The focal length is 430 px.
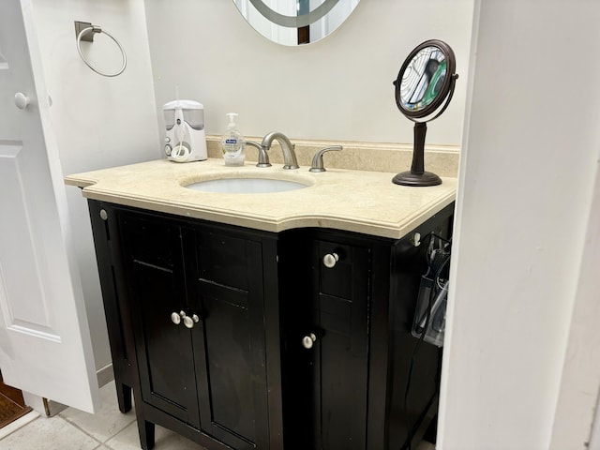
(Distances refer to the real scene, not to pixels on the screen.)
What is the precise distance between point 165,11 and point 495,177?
65.8 inches

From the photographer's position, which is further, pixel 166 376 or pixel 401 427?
pixel 166 376

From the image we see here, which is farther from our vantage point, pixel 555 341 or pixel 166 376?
pixel 166 376

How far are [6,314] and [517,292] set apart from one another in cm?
159

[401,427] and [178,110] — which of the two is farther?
[178,110]

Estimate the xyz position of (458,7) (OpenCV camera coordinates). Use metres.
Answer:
(0.42, -0.57, 1.12)

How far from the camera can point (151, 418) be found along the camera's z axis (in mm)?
1313

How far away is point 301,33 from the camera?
137 cm

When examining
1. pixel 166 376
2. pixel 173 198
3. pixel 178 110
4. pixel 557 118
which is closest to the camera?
pixel 557 118

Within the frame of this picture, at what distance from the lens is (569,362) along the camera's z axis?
30cm

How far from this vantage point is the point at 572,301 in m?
0.29

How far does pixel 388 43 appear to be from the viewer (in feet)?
4.09

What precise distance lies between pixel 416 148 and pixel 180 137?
2.83 feet

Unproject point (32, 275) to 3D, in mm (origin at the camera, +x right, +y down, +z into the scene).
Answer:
(-822, 154, 1308)

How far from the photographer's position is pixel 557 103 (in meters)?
0.27

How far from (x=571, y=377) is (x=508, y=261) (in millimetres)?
90

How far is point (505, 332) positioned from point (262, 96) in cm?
134

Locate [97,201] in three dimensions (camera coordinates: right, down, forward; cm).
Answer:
(-57, -7, 119)

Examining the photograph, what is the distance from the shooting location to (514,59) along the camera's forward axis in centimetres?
28

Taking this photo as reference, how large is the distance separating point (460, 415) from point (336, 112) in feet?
3.77

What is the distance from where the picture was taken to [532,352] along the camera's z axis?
313 millimetres

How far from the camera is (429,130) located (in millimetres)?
1253

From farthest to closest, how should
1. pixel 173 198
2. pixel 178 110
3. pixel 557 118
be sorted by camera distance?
pixel 178 110 > pixel 173 198 > pixel 557 118
